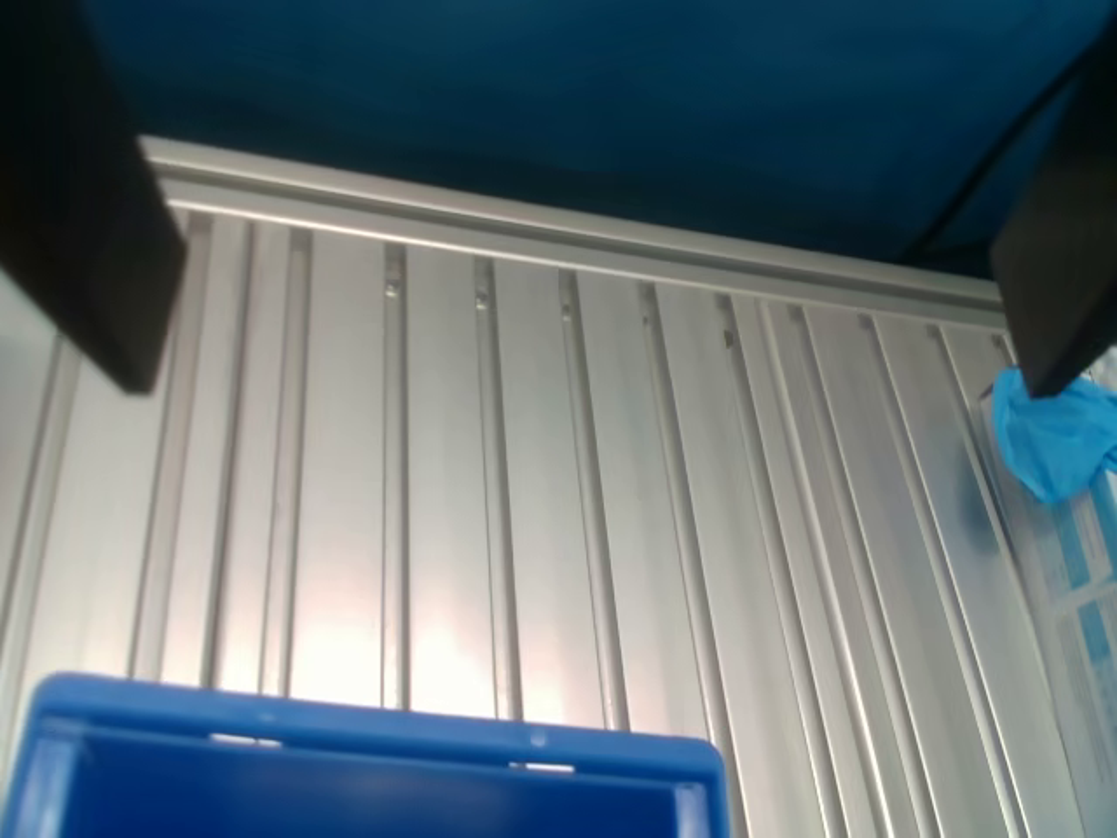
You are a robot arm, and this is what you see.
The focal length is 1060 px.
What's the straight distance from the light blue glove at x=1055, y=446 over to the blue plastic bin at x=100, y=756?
15.1 in

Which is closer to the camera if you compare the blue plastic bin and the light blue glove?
the blue plastic bin

